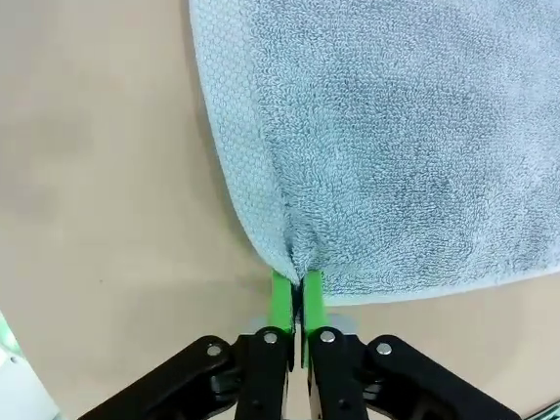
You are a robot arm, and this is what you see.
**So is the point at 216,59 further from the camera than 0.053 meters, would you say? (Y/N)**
Y

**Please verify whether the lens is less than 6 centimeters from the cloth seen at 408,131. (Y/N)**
N

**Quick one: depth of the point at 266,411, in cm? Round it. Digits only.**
8

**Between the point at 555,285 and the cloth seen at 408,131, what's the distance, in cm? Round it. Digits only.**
16

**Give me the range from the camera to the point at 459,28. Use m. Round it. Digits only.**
0.12

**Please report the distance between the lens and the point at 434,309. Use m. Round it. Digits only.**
0.17

